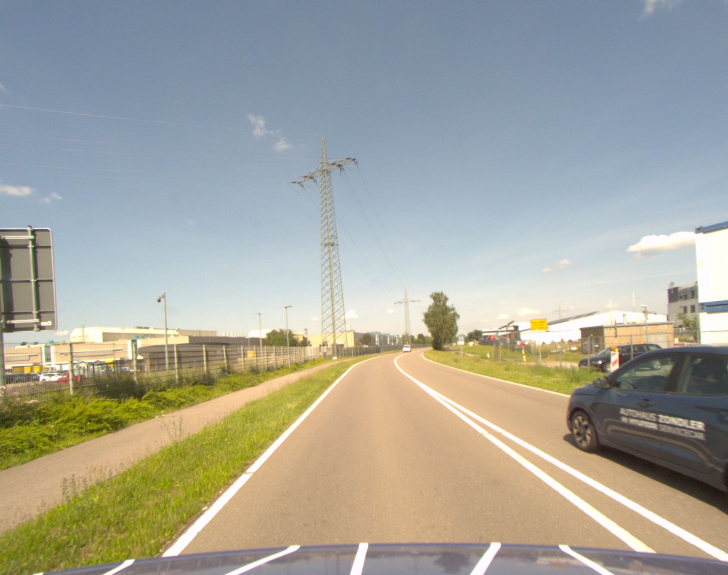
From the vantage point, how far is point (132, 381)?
1104 centimetres

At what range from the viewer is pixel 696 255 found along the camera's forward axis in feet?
46.4

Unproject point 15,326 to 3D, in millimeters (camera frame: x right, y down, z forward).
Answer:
(-7725, 910, 8602)

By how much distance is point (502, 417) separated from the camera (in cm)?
820

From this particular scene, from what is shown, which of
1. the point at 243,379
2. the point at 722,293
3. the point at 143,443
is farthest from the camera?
the point at 243,379

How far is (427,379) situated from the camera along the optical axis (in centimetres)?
1802

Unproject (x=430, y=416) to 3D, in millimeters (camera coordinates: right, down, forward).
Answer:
(1517, 2971, 8585)

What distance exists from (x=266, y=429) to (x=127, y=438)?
10.3 ft

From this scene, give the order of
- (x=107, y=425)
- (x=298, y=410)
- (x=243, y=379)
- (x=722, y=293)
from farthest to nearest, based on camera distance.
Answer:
(x=243, y=379) → (x=722, y=293) → (x=298, y=410) → (x=107, y=425)

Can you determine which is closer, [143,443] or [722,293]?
[143,443]

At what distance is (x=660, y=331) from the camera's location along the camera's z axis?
132 feet

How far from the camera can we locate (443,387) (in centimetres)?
1448

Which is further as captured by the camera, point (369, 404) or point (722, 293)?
point (722, 293)

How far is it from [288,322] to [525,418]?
24271mm

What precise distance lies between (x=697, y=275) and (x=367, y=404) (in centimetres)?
1254

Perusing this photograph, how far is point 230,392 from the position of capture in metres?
15.8

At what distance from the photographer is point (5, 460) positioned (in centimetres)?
582

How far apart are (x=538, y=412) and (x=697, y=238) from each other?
34.4 ft

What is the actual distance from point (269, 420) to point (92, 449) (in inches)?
133

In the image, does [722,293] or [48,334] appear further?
[722,293]

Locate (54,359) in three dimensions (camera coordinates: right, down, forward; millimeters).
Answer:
(-6709, 1604, 8314)

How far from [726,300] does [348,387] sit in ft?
44.8

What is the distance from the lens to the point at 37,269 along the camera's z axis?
8877 mm
